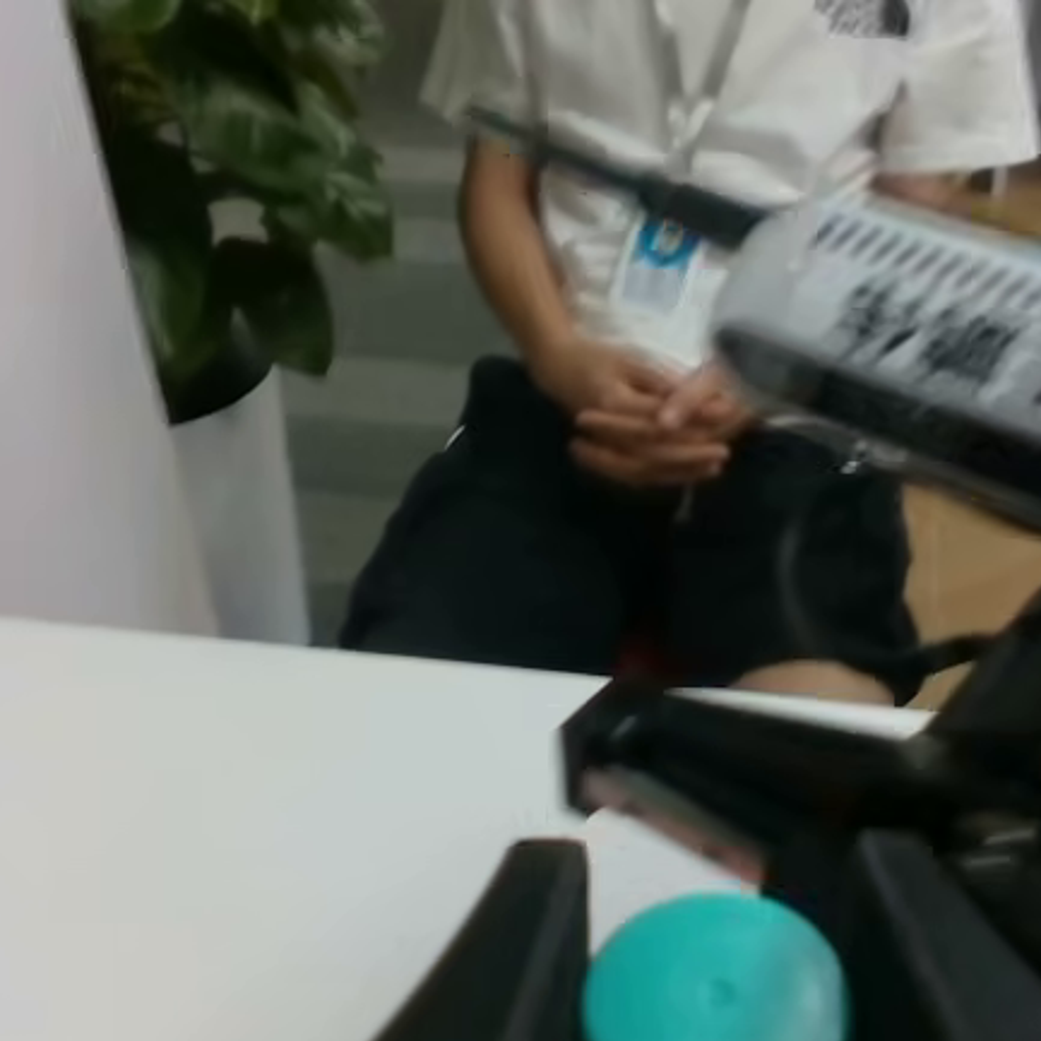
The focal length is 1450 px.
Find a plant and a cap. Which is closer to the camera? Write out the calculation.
Plant: at (222, 97), depth: about 111.5 cm
Cap: at (715, 996), depth: about 11.0 cm
Comparison: 11.0 < 111.5
Answer: cap
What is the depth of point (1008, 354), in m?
0.177
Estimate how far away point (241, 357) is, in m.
1.273
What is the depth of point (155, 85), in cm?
113.0
